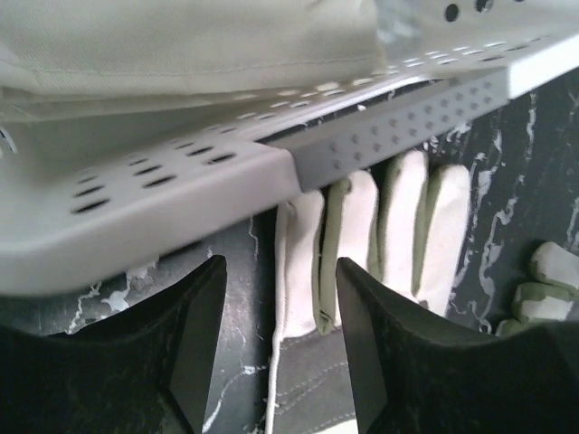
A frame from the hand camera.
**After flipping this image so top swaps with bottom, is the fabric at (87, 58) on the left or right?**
left

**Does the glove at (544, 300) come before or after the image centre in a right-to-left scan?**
before

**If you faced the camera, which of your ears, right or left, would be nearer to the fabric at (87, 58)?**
right

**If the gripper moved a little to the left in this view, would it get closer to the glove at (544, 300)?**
no

